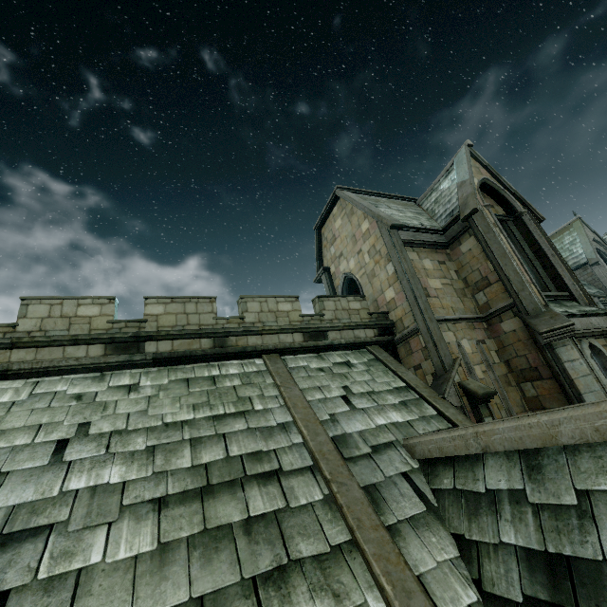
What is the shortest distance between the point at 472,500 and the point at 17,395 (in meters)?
9.82

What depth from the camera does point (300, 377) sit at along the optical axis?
9273mm

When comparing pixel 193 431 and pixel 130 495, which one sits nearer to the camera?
pixel 130 495

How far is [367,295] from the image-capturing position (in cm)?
1411

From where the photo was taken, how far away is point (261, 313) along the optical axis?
10.6 metres

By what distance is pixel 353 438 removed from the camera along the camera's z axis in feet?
23.6

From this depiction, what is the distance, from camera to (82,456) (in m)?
5.82

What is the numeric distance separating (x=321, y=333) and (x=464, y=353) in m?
5.05

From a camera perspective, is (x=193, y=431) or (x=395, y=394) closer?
(x=193, y=431)

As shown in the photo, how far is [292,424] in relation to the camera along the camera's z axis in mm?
7383

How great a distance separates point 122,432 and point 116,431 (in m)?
0.14

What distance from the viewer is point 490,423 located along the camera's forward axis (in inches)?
208

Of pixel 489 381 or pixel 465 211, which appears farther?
pixel 465 211

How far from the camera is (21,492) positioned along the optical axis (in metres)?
5.05

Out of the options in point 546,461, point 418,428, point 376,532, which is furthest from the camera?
point 418,428

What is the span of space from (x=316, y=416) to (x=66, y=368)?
662 centimetres

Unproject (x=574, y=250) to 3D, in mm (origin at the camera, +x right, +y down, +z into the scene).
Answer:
(26459, -5144, 29656)

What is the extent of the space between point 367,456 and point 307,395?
2.35 m

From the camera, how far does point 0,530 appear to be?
4.51 metres

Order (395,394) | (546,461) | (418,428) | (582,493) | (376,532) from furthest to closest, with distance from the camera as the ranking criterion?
(395,394) → (418,428) → (376,532) → (546,461) → (582,493)

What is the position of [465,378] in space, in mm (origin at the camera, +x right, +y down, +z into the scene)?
(5128, 2391, 9625)

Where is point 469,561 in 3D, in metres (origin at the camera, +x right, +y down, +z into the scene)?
(2.66, 4.13, 4.85)

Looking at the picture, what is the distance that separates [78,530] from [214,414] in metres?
3.08
